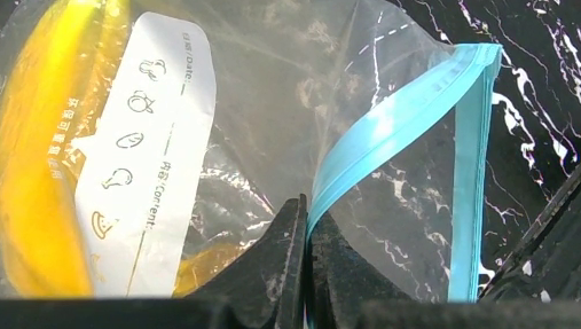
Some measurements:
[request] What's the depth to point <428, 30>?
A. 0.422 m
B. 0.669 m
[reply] A. 0.422 m
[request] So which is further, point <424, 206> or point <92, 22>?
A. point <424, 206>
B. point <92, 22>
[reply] A. point <424, 206>
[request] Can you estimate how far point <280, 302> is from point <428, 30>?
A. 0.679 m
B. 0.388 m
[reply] B. 0.388 m
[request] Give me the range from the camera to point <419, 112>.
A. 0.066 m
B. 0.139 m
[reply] B. 0.139 m
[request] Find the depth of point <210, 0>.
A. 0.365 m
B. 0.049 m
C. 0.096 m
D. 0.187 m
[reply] A. 0.365 m
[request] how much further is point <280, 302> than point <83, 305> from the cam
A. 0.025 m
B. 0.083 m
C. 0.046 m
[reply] C. 0.046 m
